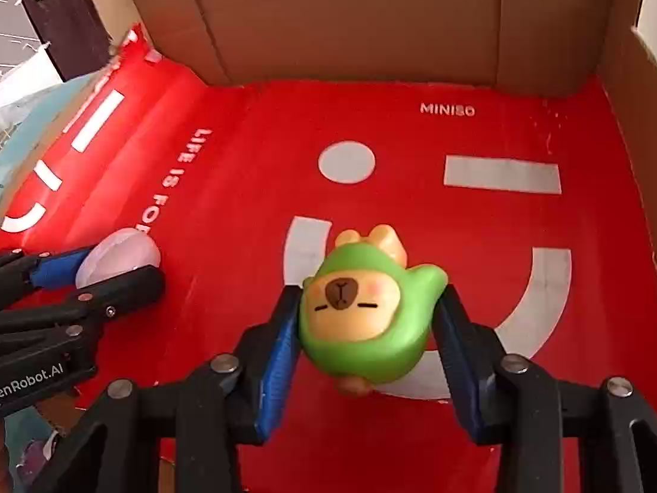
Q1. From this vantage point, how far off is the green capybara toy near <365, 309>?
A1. 9cm

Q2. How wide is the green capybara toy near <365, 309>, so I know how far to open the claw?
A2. 4cm

